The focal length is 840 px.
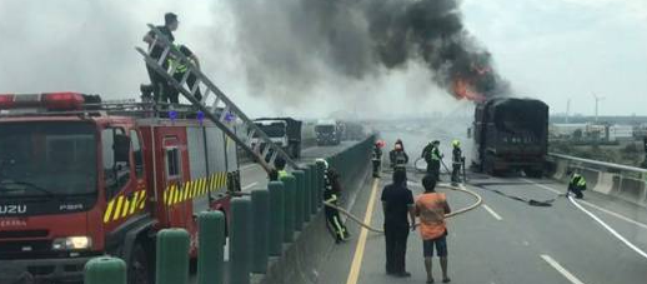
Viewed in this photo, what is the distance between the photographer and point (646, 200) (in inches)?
859

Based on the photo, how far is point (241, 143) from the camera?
14.6m

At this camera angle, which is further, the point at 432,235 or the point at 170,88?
the point at 170,88

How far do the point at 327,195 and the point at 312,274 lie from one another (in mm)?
4319

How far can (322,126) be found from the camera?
2883 inches

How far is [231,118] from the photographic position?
1477 centimetres

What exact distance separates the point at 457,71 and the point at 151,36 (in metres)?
34.1

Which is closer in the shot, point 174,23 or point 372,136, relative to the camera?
point 174,23

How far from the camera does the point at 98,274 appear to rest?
3.72m

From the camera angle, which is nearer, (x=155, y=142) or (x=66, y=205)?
(x=66, y=205)

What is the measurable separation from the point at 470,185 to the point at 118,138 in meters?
21.4

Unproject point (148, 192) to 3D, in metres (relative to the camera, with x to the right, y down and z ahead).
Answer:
(-1.99, 0.57, 9.72)

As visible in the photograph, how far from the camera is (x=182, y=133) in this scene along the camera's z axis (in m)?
11.1

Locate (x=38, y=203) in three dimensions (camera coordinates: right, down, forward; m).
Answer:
(-2.69, 0.58, 8.16)

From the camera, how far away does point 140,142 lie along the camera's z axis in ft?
31.4

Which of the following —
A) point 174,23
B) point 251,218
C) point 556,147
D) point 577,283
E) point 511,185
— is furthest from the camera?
point 556,147

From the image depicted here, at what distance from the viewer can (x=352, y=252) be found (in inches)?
543

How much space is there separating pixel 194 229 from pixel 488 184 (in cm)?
1946

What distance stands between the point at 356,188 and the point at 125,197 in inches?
641

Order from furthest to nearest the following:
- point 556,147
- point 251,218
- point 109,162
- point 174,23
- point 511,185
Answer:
point 556,147, point 511,185, point 174,23, point 109,162, point 251,218

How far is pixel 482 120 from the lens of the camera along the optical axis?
3441 centimetres

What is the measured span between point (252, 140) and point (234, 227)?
941cm

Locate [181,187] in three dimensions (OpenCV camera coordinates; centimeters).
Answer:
(-178, 57, 1076)
